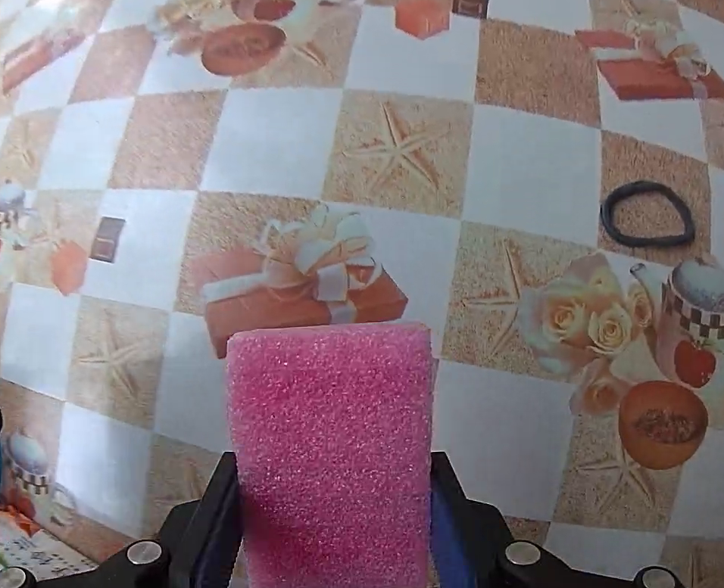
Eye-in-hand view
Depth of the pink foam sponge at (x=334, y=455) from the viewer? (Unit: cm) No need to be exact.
10 centimetres
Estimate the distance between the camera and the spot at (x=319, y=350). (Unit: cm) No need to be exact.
10 centimetres
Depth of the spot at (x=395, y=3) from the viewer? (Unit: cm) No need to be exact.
23 centimetres
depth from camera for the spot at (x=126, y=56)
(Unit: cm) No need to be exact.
26 centimetres
